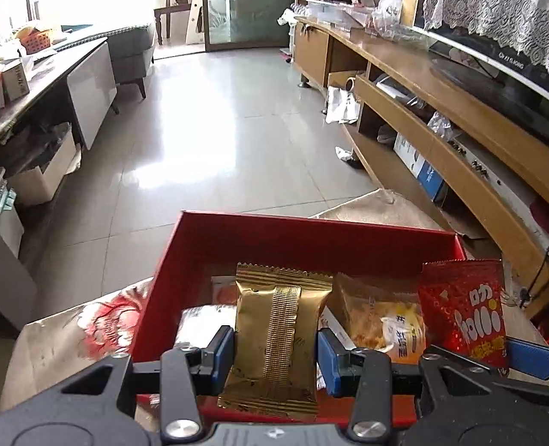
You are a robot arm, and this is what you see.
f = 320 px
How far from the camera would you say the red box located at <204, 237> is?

Approx. 30.8 centimetres

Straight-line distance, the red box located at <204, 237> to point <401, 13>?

Approx. 95.5 centimetres

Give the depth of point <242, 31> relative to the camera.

Approx. 222.1 centimetres

